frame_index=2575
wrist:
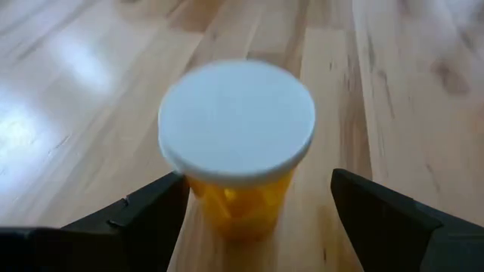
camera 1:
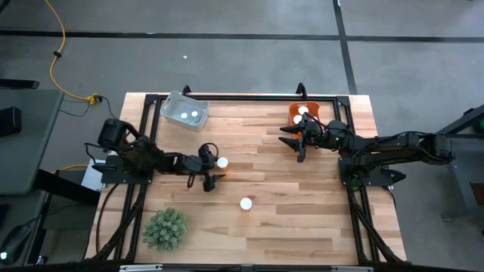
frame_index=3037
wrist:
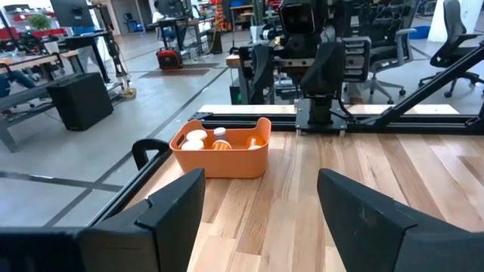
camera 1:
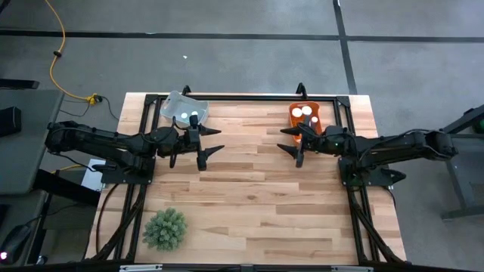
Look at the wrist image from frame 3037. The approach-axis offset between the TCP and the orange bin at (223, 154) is thirty-three centimetres.
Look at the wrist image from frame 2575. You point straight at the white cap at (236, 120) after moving one centimetre left and four centimetres up.
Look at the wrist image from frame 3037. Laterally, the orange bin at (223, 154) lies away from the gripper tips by five centimetres left.
